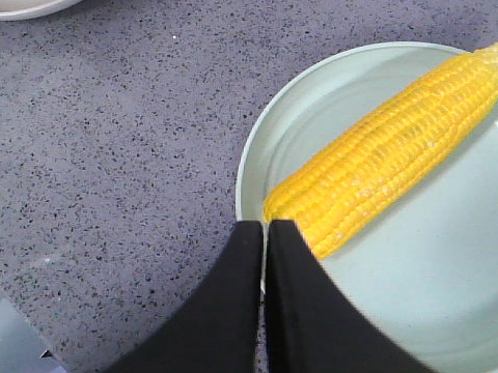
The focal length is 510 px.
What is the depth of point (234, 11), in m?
0.38
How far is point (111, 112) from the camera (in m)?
0.35
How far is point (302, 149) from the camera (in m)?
0.32
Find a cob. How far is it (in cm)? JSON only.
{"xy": [387, 151], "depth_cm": 25.9}
